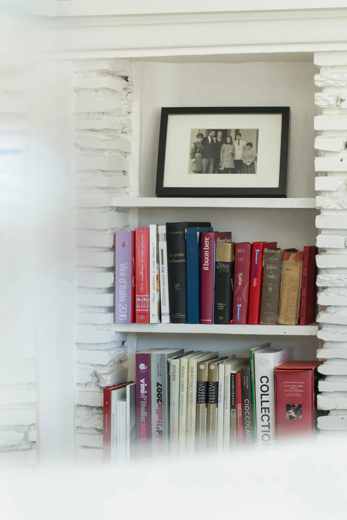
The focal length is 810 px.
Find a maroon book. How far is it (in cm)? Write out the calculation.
Pixel: (207, 277)
Edges: (206, 323), (207, 231)
Size in pixels = sqrt((207 - 206)^2 + (323 - 231)^2) = 92 px
Real size ≈ 22.2 cm
Distance from the camera = focal length * real size / size in pixels = 810 * 22.2 / 92 = 195.5 cm
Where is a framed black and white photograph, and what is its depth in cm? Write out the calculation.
Pixel: (223, 152)
Edges: (159, 156), (287, 148)
Size in pixels = sqrt((287 - 159)^2 + (156 - 148)^2) = 128 px
Real size ≈ 31.8 cm
Distance from the camera = focal length * real size / size in pixels = 810 * 31.8 / 128 = 201.2 cm
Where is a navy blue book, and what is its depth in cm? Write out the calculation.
Pixel: (194, 273)
Edges: (192, 323), (195, 227)
Size in pixels = sqrt((195 - 192)^2 + (323 - 227)^2) = 96 px
Real size ≈ 23.2 cm
Distance from the camera = focal length * real size / size in pixels = 810 * 23.2 / 96 = 195.8 cm
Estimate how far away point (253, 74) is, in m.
2.064
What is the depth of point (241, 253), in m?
1.937
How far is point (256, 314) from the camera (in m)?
1.942
